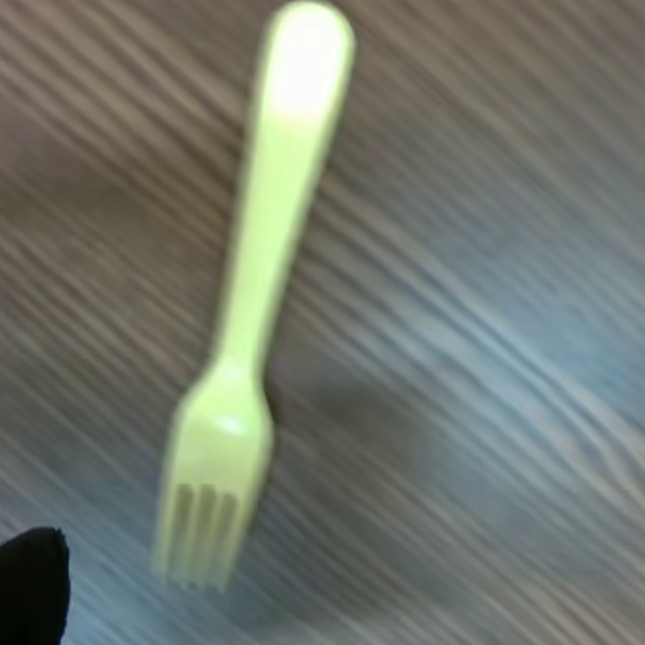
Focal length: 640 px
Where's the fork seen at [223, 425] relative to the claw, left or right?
Left, no doubt.
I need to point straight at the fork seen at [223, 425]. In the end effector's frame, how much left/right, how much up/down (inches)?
Move the gripper 1.7 in to the left and 1.0 in down.
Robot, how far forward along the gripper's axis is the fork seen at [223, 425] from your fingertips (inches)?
Looks like 2.9 in.
